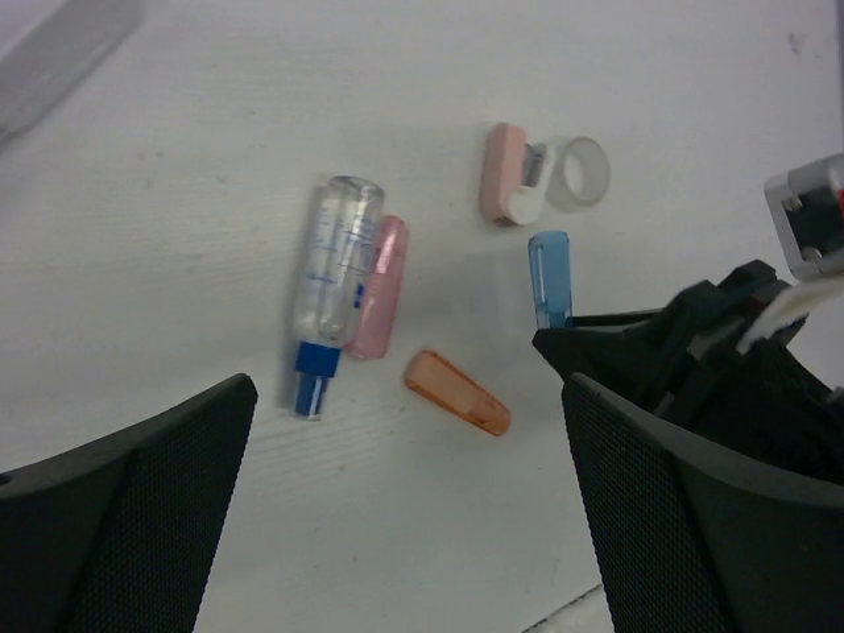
the orange highlighter at 431,376, width
I need it in cm.
approx. 2.3 centimetres

what is distance between the pink highlighter at 371,343 and the orange highlighter at 431,376
I need it in cm.
approx. 4.5 centimetres

